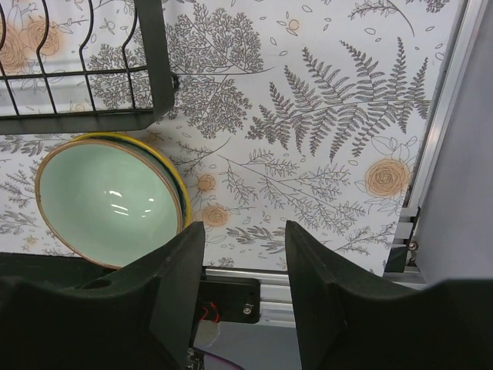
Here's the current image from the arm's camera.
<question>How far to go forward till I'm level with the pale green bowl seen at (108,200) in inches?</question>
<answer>3.4 in</answer>
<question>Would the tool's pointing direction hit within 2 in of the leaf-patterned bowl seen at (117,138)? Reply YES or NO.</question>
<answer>NO</answer>
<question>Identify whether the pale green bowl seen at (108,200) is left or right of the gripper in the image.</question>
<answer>left</answer>
